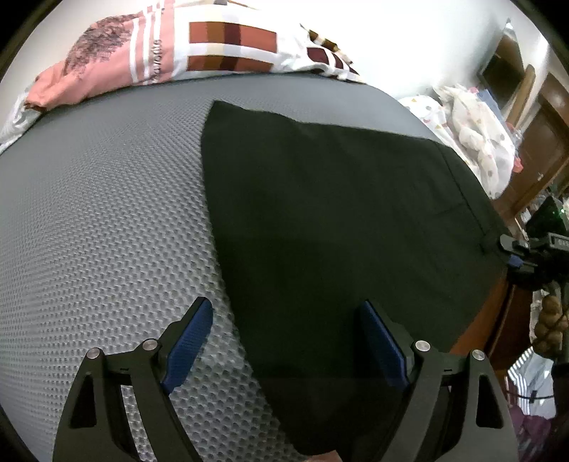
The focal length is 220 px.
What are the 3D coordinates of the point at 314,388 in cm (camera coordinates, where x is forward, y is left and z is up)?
(10.1, -1.6, -8.4)

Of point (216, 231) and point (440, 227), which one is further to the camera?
point (440, 227)

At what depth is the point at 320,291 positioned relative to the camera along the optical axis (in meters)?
0.13

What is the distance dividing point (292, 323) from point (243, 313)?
1.13 inches

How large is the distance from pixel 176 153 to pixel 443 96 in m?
1.10

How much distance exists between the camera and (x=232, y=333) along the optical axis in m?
0.12

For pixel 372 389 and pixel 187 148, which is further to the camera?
pixel 187 148

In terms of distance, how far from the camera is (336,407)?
0.10 metres

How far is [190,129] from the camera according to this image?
199 mm

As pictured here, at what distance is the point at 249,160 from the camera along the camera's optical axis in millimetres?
167

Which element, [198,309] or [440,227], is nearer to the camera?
[198,309]

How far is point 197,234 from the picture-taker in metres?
0.14

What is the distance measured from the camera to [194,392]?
9.1 cm

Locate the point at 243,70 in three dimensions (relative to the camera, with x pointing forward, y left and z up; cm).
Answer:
(30.2, 7.6, 30.5)

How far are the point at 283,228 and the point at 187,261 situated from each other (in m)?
0.07

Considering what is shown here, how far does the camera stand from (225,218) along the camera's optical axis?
0.15m

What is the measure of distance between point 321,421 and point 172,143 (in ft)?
0.84
